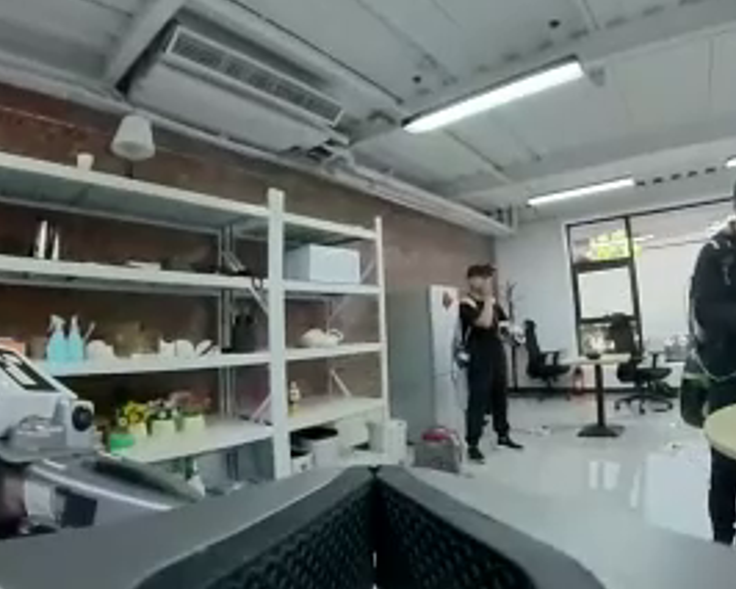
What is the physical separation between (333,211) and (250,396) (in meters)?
1.791

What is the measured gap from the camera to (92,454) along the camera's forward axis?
0.238 m

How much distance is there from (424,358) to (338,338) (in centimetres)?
124.5

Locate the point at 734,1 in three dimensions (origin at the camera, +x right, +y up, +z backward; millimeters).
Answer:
(2046, 1586, -1524)

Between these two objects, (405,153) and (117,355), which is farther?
(405,153)

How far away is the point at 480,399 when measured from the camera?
3432 millimetres

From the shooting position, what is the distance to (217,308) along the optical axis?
2.739m

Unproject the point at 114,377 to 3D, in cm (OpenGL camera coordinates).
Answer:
(-141.9, -48.4, -215.1)

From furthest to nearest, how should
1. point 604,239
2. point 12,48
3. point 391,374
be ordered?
point 604,239 > point 391,374 > point 12,48

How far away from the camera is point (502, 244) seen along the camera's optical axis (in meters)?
5.914

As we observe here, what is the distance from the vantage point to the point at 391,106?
294.6 centimetres

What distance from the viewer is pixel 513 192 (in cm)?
465.4

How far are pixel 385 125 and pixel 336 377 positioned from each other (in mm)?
2050

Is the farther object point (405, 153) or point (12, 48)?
point (405, 153)

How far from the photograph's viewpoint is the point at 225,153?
9.490 ft

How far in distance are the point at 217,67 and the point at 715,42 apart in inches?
124.14

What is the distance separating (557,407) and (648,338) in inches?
61.92

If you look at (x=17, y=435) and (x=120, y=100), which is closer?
(x=17, y=435)

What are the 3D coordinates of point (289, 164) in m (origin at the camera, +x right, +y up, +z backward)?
(-0.632, 1.028, -3.190)

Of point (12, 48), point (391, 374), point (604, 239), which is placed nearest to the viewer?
point (12, 48)

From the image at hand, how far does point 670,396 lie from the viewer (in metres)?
4.340

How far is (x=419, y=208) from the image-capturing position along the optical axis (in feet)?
15.282

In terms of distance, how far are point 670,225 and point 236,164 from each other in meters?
5.251
